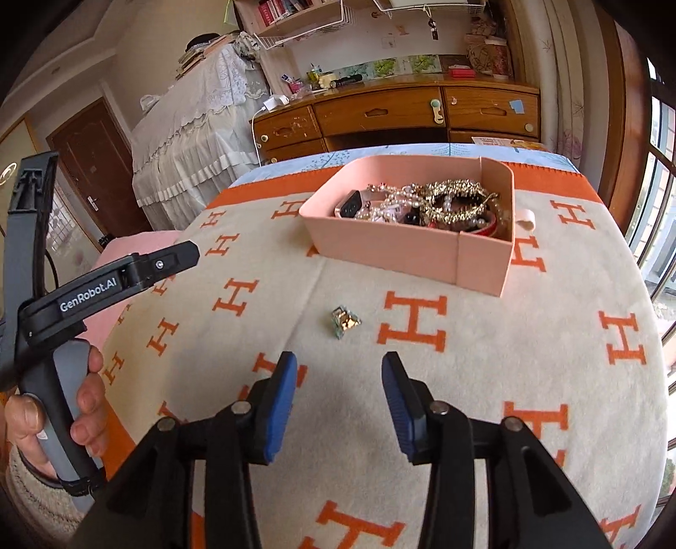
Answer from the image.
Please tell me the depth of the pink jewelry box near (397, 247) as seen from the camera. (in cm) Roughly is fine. Roughly 18 cm.
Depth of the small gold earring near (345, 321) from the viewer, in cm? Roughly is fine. About 17 cm from the camera.
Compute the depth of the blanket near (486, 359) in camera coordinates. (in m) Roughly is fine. It's 0.14 m away.
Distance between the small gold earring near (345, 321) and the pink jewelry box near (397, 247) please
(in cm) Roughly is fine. The distance is about 6 cm.
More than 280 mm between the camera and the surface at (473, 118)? Yes.
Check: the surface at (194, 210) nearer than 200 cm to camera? Yes.
